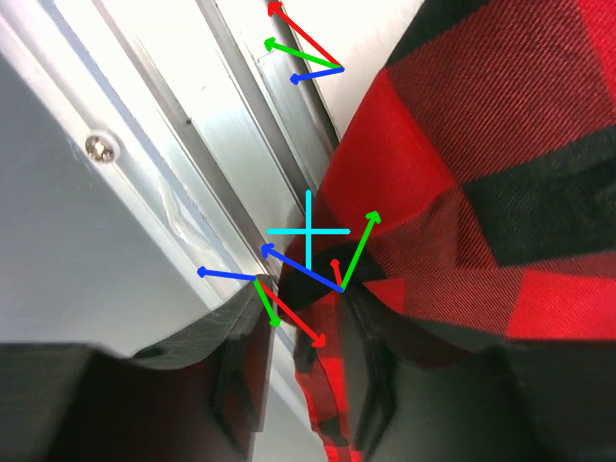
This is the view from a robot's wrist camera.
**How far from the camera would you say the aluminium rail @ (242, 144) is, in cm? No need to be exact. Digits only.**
13

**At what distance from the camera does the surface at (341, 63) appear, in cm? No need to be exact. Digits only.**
10

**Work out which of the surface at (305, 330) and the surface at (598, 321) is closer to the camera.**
surface at (598, 321)

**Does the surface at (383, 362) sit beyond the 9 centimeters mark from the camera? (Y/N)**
N

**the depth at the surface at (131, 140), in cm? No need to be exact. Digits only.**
14

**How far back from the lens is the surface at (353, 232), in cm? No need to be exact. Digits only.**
12

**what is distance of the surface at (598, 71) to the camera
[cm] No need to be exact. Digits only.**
8

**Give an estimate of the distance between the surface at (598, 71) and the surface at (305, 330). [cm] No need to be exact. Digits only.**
13

